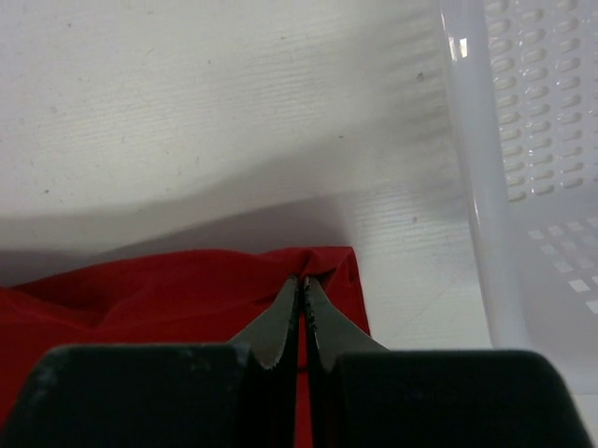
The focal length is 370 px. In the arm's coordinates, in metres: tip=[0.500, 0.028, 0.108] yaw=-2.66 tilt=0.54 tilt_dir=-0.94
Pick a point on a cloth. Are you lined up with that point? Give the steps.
Cloth: at (193, 296)
Where the gripper would land: (317, 207)
Offset right in the image ≈ -0.078 m
Offset up in the image ≈ -0.055 m
Image right, in the arm's axes = (cos(yaw), sin(yaw)) = (cos(-2.66), sin(-2.66)) = (-0.886, -0.463)
Image up, in the arm's axes = (-sin(yaw), cos(yaw)) = (0.463, -0.886)
Move = offset right × image right + offset up × image up = -0.078 × (-0.886, -0.463) + (-0.055) × (0.463, -0.886) = (0.044, 0.085) m
Goal = tip + move = (0.500, 0.028) + (0.044, 0.085) = (0.544, 0.113) m
Length of the move = √(0.044² + 0.085²) = 0.096 m
Lined up (within 0.02 m)? 0.096 ≥ 0.02, so no
